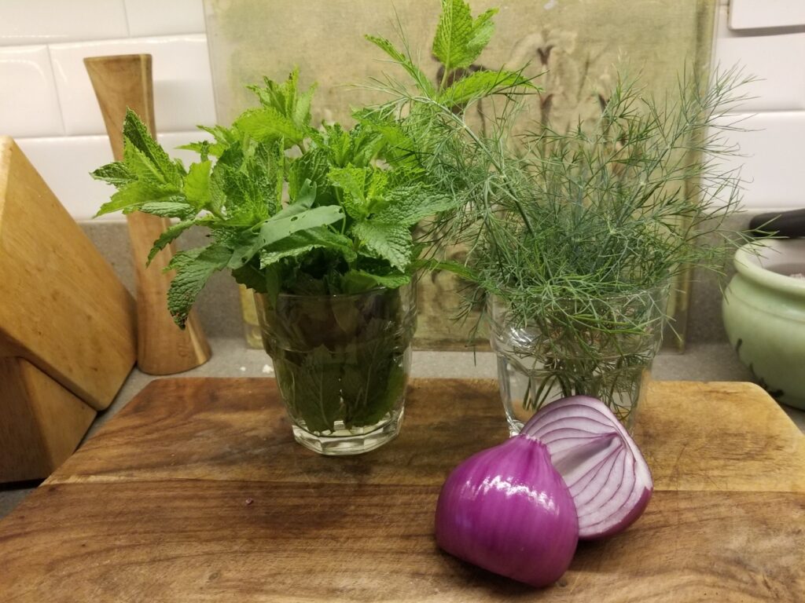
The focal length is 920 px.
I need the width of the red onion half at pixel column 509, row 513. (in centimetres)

6.9

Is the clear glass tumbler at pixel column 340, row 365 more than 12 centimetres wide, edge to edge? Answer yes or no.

No

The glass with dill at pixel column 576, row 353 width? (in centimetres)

8.9

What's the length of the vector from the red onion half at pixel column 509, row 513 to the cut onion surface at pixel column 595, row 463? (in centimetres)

6.1

